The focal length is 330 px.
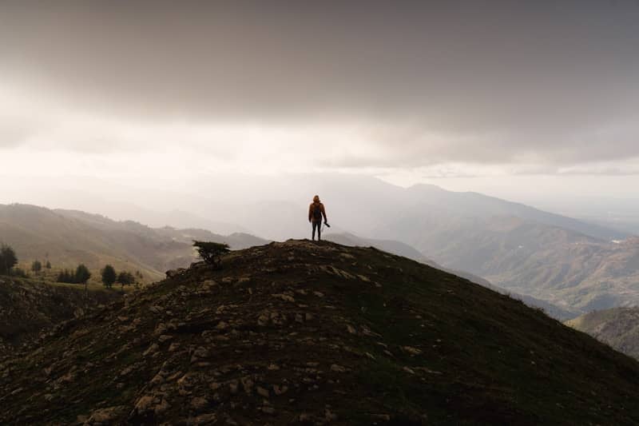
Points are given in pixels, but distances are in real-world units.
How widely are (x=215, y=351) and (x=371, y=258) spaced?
21.7m

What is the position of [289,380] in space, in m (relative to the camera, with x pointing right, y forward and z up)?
(-1.15, 12.73, -6.41)

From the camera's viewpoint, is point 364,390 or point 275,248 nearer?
point 364,390

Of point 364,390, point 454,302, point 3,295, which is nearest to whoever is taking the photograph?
point 364,390

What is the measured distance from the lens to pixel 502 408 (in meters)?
13.6

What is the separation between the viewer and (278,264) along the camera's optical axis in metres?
25.9

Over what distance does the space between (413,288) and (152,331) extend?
19626 millimetres

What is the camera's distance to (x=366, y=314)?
810 inches

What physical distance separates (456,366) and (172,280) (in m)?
24.1

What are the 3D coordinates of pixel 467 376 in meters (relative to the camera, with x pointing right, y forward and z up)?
(7.21, 16.12, -7.93)

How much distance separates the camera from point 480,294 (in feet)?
116

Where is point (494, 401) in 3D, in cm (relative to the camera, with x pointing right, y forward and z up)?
(739, 1396, -794)

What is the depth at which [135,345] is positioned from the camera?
17359 millimetres

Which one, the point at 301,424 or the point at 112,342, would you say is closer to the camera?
the point at 301,424

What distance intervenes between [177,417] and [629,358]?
140ft

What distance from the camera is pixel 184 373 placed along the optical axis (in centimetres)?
1319

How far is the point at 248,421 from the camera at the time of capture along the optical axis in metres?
10.5

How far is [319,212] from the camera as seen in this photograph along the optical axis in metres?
34.6

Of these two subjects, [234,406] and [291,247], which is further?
[291,247]

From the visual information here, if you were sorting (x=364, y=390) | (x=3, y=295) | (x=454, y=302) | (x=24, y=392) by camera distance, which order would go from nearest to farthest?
(x=364, y=390) < (x=24, y=392) < (x=454, y=302) < (x=3, y=295)

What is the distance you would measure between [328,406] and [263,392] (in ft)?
7.88

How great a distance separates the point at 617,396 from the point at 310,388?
70.7 feet

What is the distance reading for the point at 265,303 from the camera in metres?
19.2
